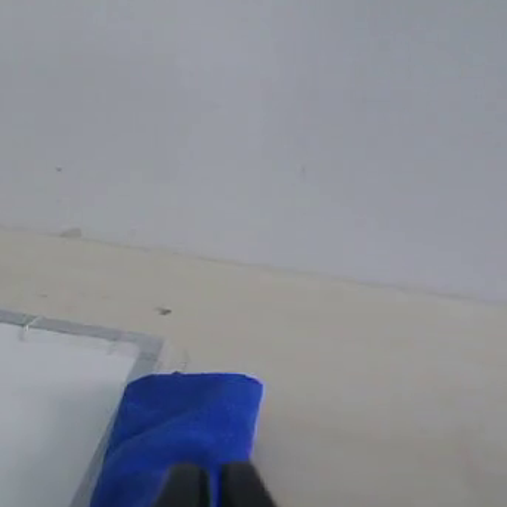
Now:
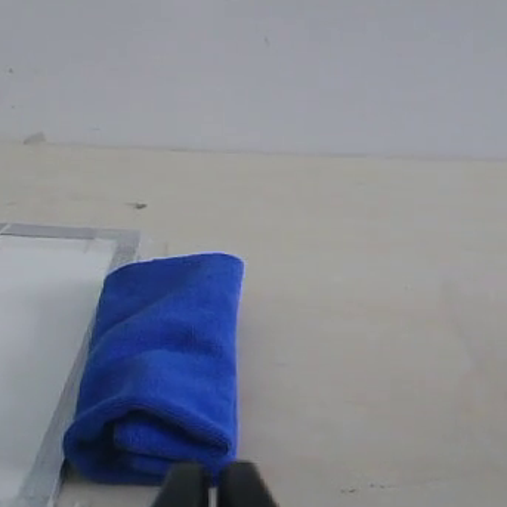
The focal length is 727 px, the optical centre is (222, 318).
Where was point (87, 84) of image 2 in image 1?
[129, 191]
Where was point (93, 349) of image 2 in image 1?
[109, 459]
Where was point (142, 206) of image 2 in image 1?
[167, 311]
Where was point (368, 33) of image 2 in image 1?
[399, 175]
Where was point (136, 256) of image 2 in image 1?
[158, 364]
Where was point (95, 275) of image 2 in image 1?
[116, 379]
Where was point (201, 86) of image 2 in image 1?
[236, 205]
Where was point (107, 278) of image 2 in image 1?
[128, 386]
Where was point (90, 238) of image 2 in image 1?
[115, 340]
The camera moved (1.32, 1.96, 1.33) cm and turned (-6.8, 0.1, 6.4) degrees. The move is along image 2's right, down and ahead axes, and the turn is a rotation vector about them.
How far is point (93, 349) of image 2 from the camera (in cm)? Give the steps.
Match in image 1: (109, 459)
Lens distortion: small
With the camera's turn undone = (109, 459) rotated by (6.8, -0.1, -6.4) degrees = (121, 383)
Parallax in y = 383 - 349 = 34 px
Pixels from centre = 383 - 318 = 65 px
Depth = (focal length × move down - pixels from centre × move ahead) / parallax = (727 × 1.96 - 65 × 1.33) / 34 = (1424.92 - 86.45) / 34 = 1338.47 / 34 = 39.4 cm
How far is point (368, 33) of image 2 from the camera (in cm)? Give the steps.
Match in image 1: (399, 175)
Lens distortion: small
With the camera's turn undone = (399, 175) rotated by (6.8, -0.1, -6.4) degrees = (381, 63)
Parallax in y = 63 - 33 = 30 px
Pixels from centre = 63 - 318 = -255 px
Depth = (focal length × move down - pixels from centre × move ahead) / parallax = (727 × 1.96 - (-255) × 1.33) / 30 = (1424.92 - (-339.15)) / 30 = 1764.07 / 30 = 58.8 cm
